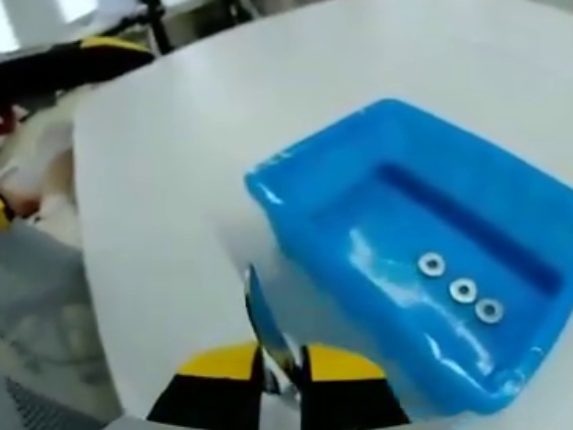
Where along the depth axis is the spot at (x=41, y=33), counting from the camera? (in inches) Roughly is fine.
about 96 in
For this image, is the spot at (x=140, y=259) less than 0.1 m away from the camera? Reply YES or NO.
NO
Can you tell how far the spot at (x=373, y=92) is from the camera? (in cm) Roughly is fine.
about 34 cm
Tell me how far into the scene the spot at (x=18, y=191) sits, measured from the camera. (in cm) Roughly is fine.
about 70 cm
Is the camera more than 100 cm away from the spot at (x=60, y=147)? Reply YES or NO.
NO
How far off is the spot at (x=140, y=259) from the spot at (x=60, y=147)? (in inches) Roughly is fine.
about 29 in
